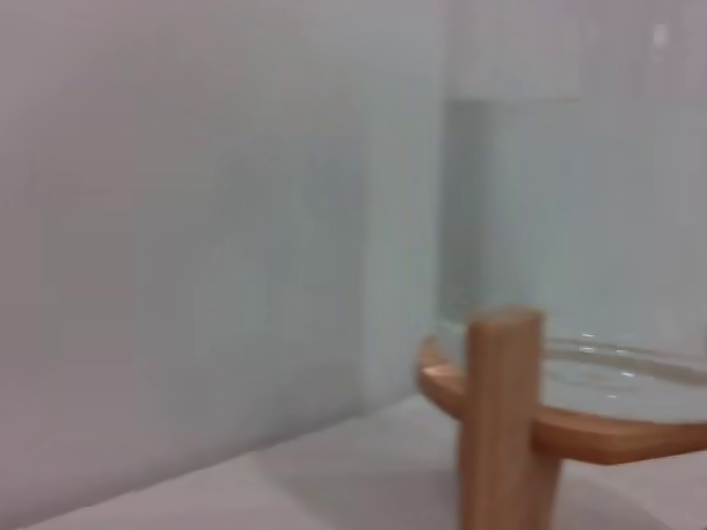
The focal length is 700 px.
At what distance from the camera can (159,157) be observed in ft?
1.287

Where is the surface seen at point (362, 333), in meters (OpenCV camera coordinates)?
(0.007, 0.051, 0.528)

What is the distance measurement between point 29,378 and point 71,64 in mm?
161

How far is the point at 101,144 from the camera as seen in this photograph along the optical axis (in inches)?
14.53

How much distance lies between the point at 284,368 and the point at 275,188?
0.124m

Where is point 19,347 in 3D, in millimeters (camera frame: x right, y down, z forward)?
(-170, 42, 361)

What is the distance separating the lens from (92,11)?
35.3cm

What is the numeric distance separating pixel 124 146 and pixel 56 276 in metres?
0.077

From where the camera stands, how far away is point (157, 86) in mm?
384

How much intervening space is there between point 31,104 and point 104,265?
0.293 feet

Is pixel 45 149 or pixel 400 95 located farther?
pixel 400 95

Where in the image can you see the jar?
(567, 218)

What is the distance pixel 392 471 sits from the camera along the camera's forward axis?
0.442 m

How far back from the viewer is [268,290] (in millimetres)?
461

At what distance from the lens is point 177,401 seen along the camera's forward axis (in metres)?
0.431

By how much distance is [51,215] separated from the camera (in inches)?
14.14
